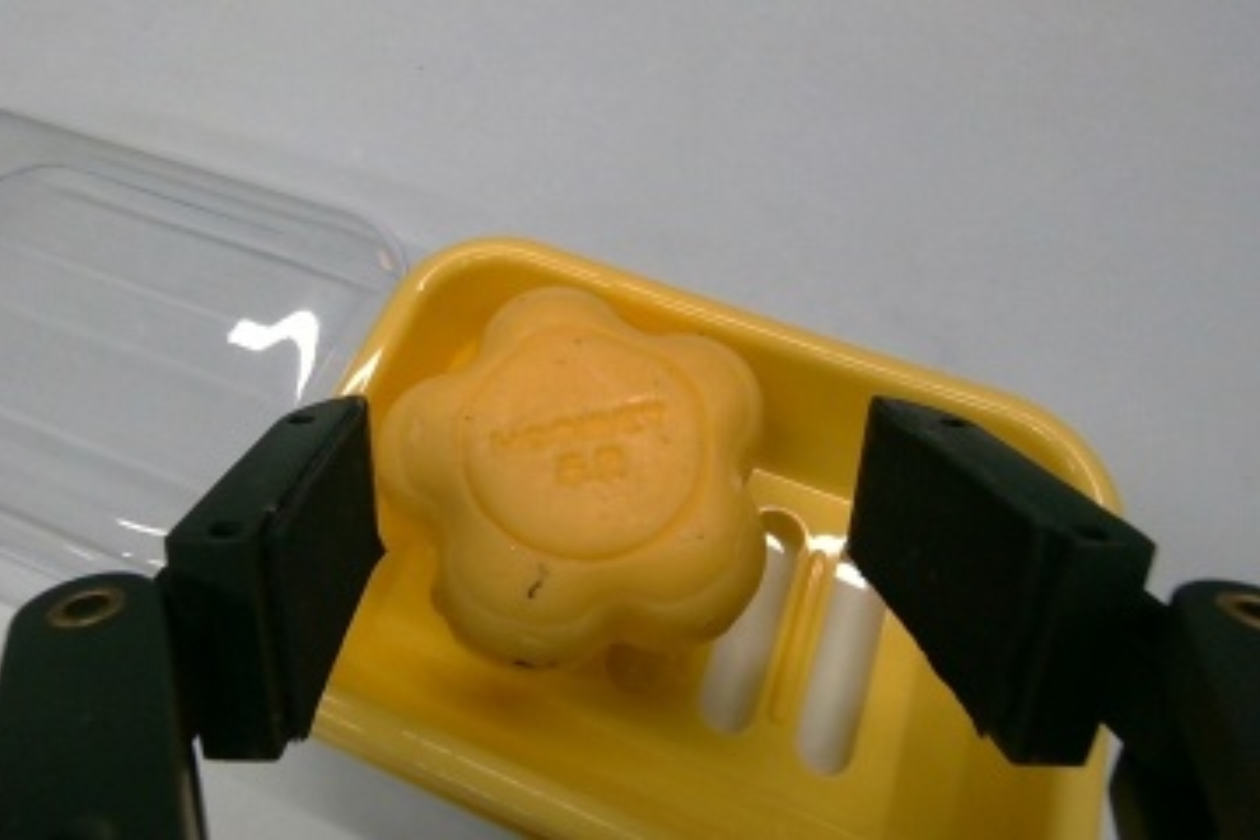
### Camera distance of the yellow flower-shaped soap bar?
11.4 cm.

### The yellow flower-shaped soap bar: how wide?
5.6 cm.

